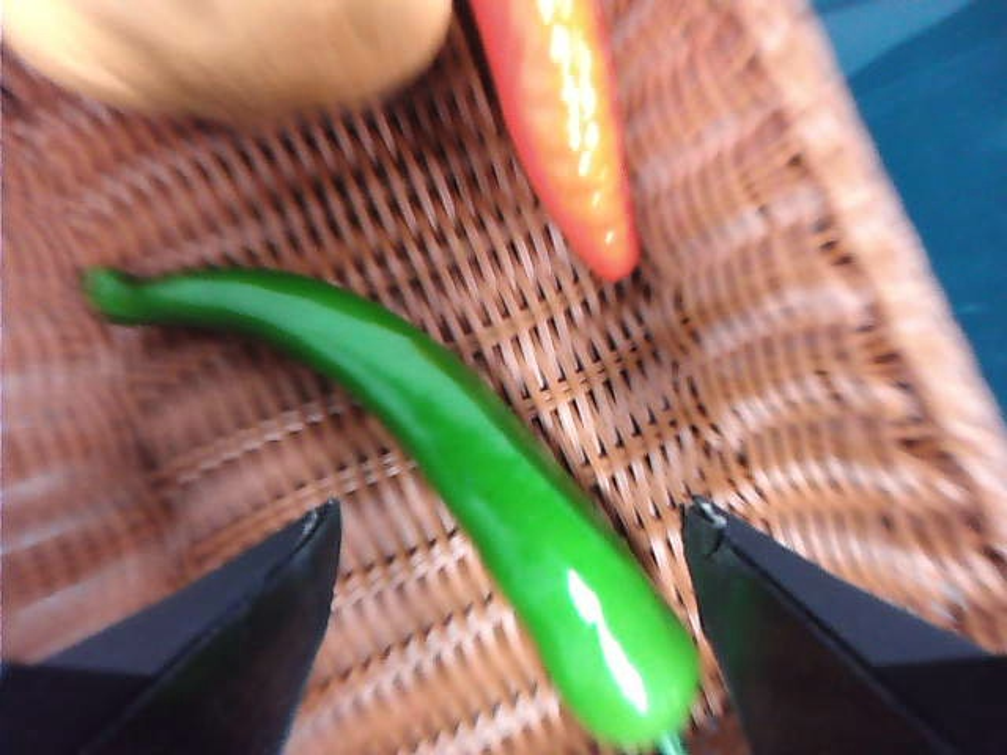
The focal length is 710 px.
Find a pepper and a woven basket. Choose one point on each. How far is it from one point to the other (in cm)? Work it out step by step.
Pepper: pixel (546, 46), depth ≈ 16.1 cm
Woven basket: pixel (778, 370), depth ≈ 17.5 cm
Gap in the image plane ≈ 9.2 cm
Depth gap = 17.5 - 16.1 = 1.4 cm
Distance = sqrt(gap in the image plane^2 + depth gap^2) = sqrt(9.2^2 + 1.4^2) = 9.3 cm
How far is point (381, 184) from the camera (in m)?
0.188
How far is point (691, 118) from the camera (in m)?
0.167
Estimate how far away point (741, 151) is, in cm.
16.1
